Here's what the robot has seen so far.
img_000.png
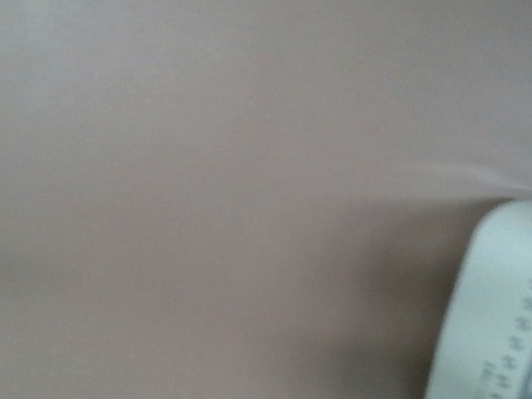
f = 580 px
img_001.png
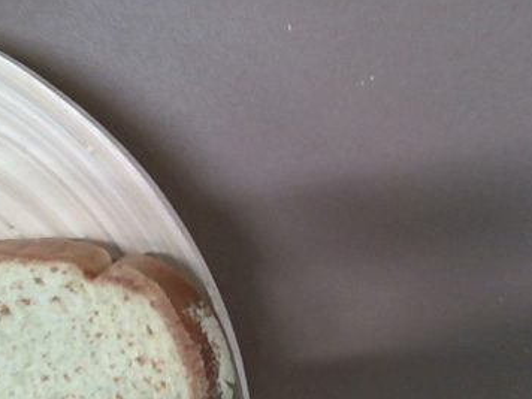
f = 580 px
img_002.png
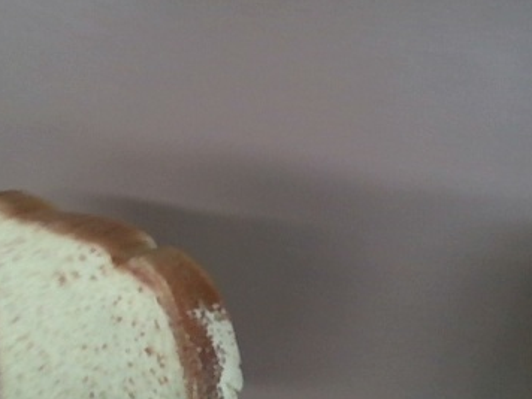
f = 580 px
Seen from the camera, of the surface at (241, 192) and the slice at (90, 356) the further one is the surface at (241, 192).
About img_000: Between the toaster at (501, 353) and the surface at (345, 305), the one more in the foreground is the toaster at (501, 353).
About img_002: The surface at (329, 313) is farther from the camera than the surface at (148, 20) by 6.9 cm.
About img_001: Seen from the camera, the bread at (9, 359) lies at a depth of 17.1 cm.
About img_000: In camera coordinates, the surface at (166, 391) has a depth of 52.0 cm.
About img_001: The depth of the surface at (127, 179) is 17.4 cm.
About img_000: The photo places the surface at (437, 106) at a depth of 49.0 cm.
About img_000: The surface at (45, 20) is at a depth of 48.2 cm.
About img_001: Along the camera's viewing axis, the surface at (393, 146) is 20.2 cm out.
